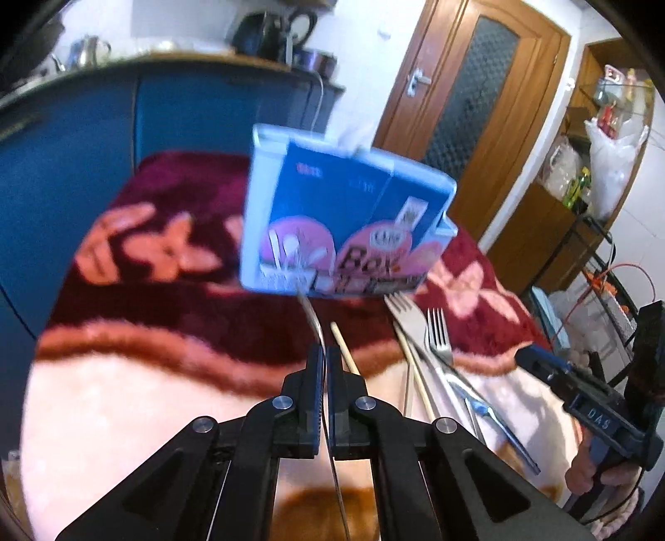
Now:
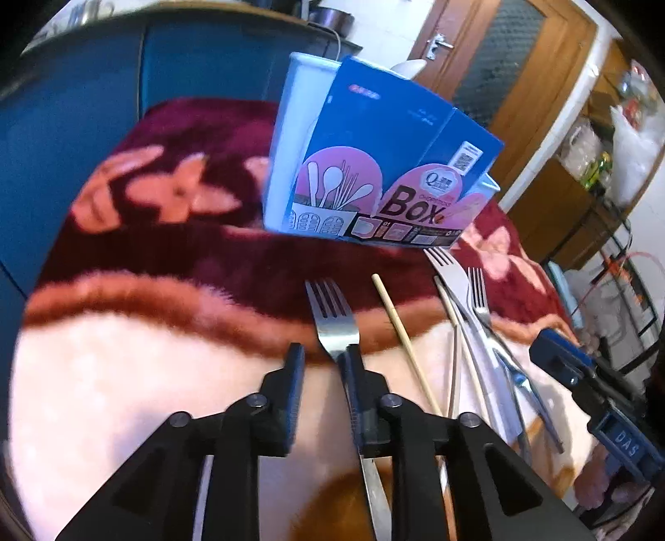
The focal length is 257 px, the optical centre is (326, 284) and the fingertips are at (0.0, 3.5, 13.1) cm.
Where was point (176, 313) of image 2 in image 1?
[167, 358]
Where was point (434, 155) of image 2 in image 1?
[381, 215]
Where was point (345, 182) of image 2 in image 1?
[302, 246]
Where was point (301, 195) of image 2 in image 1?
[267, 260]
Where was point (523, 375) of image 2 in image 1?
[487, 406]
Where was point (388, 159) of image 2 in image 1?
[337, 223]
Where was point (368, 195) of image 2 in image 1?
[323, 256]
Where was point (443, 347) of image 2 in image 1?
[398, 385]
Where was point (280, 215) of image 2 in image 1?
[252, 276]
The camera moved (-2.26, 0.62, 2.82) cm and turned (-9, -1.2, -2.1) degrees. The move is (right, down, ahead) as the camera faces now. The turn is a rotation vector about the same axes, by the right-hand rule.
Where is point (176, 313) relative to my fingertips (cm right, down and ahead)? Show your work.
Match in image 1: (167, 358)
Lens distortion: too large to triangulate
Depth by eye ≈ 11.5 cm
Right of the camera ≈ -7.7 cm
Down from the camera ≈ 1.5 cm
Offset = (right, down, depth) - fingertips = (-7.7, 1.5, 11.5) - (0.0, 3.5, 13.1) = (-7.7, -2.0, -1.6) cm
Would the fingertips close on that exact spot? no
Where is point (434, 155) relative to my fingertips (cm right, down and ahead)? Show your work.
Match in image 1: (381, 215)
Lens distortion: too large to triangulate
Depth by eye ≈ 13.0 cm
Right of the camera ≈ 6.5 cm
Down from the camera ≈ -7.7 cm
Offset = (right, down, depth) - fingertips = (6.5, -7.7, 13.0) - (0.0, 3.5, 13.1) = (6.5, -11.2, -0.1) cm
Would the fingertips close on that exact spot? no
